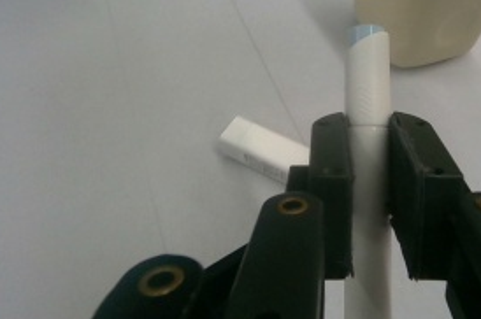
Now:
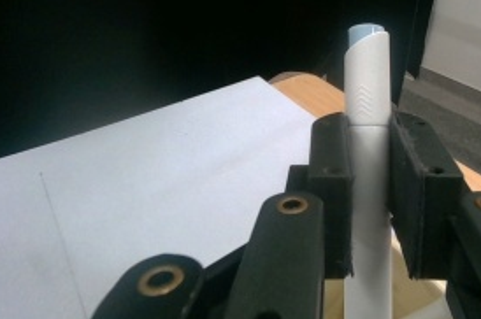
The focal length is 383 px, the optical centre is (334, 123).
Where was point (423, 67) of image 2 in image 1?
out of view
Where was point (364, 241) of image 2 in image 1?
moved
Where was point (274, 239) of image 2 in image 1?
on the gripper
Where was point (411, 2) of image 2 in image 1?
out of view
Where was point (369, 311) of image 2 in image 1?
moved
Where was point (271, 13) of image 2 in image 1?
out of view
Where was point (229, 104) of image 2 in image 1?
out of view
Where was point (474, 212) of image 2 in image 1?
on the gripper
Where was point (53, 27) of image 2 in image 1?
out of view
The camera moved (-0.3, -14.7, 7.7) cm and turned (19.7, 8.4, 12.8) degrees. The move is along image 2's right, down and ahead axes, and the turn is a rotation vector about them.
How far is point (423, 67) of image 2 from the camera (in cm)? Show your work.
In image 1: out of view, so can't triangulate
Depth by eye: about 196.1 cm
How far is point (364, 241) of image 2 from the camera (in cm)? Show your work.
In image 1: it moved, so can't triangulate
Depth by eye: about 9.2 cm
